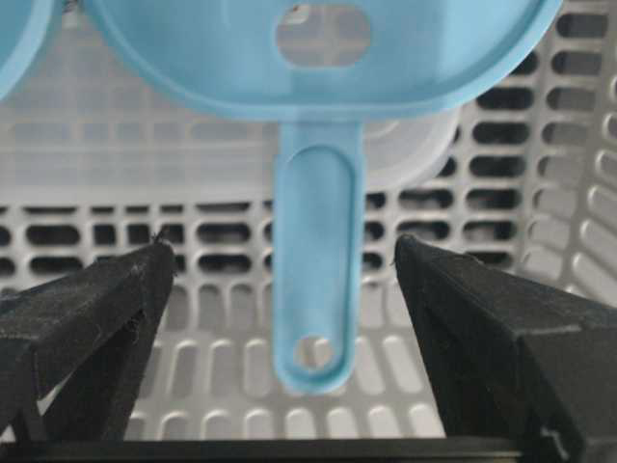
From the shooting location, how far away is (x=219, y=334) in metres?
0.263

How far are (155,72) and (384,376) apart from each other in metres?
0.150

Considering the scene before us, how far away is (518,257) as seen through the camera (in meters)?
0.269

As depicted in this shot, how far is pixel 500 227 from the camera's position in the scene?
10.69 inches

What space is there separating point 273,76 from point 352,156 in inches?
1.22

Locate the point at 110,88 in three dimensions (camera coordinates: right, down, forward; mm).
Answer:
(-53, -40, 175)

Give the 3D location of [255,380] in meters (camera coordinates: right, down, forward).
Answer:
(-0.017, 0.061, 0.244)

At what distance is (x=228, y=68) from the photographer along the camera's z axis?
0.166m

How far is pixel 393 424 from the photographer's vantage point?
229mm

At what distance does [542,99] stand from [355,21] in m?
0.117

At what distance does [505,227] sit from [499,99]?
5.6cm

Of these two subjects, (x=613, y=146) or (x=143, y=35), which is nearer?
(x=143, y=35)

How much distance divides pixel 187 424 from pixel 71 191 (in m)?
0.099

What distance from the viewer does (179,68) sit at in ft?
0.539

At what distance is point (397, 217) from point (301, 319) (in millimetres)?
94

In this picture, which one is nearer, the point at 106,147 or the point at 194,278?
the point at 106,147

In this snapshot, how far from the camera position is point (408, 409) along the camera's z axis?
0.769 feet

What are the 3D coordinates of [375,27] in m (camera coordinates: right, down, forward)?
(0.021, -0.054, 0.164)

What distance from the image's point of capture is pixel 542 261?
0.267 m

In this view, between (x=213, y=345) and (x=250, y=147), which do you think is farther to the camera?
(x=213, y=345)

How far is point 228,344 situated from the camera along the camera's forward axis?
0.260 metres
